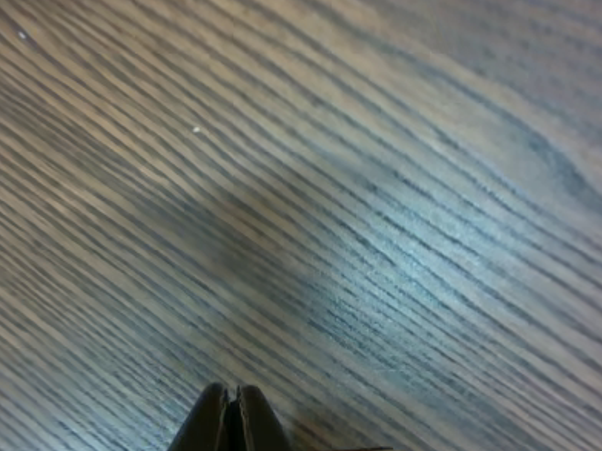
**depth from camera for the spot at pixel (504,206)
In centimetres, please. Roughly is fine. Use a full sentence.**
From the lens, the spot at pixel (504,206) is about 14 cm away.

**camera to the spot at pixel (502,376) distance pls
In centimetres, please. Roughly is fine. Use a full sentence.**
Measured from the camera, the spot at pixel (502,376) is 13 cm away.

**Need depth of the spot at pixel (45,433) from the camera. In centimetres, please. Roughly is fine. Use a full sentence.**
The spot at pixel (45,433) has a depth from the camera of 13 cm.

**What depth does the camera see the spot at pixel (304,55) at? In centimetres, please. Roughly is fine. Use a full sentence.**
Relative to the camera, the spot at pixel (304,55) sits at a depth of 14 cm.

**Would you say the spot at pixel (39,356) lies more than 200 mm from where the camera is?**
no

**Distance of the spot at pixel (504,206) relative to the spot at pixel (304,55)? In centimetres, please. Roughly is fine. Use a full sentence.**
The vector from the spot at pixel (304,55) to the spot at pixel (504,206) has a length of 7 cm.

